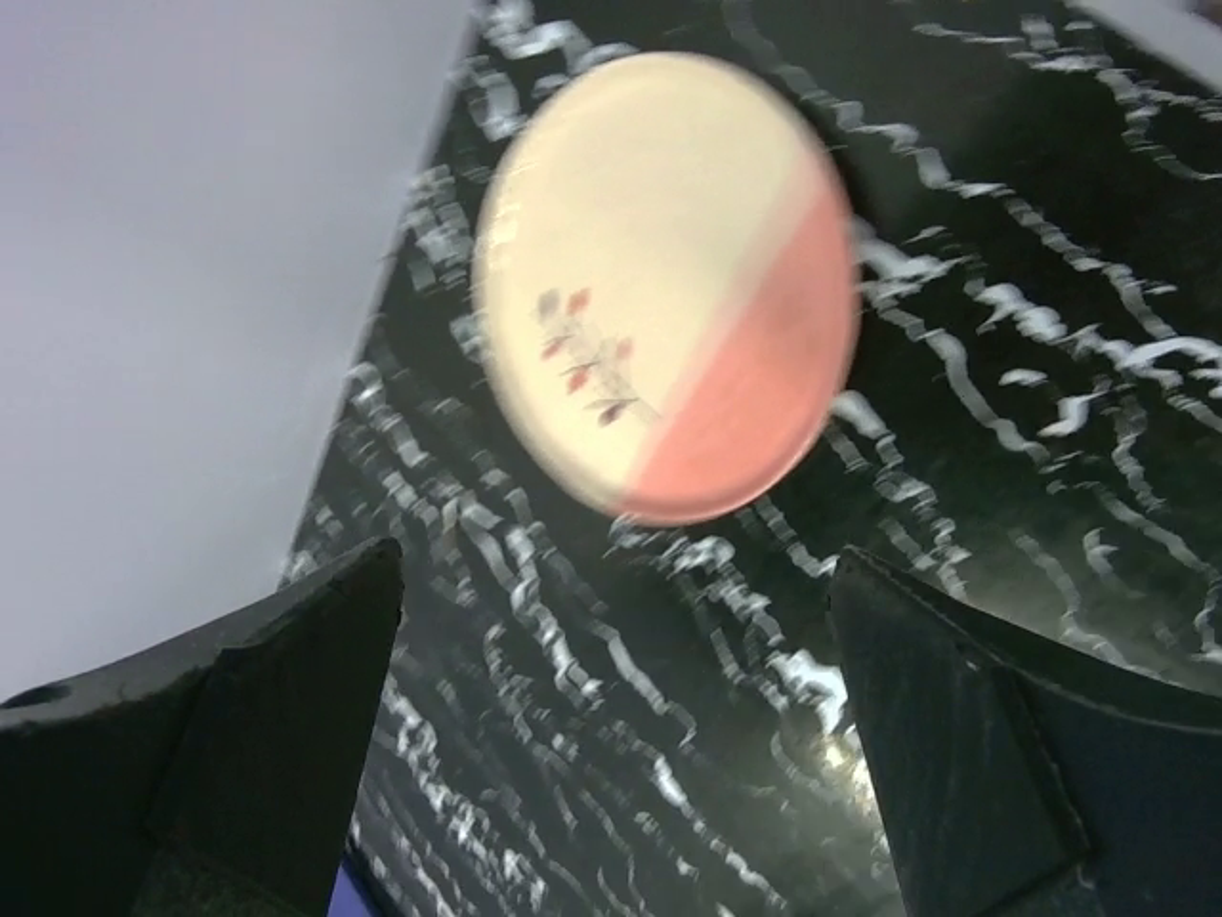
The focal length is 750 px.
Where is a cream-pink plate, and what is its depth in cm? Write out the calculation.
Pixel: (663, 287)
Opposite edges: (644, 55), (685, 523)
Size in the image = sqrt((685 - 644)^2 + (523 - 55)^2) = 470 px
Real size ≈ 21.4 cm
Distance from the camera = focal length * real size / size in the image = 750 * 21.4 / 470 = 34.1 cm
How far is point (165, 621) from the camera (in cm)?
60.5
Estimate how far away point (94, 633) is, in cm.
55.6
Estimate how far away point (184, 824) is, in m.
0.08
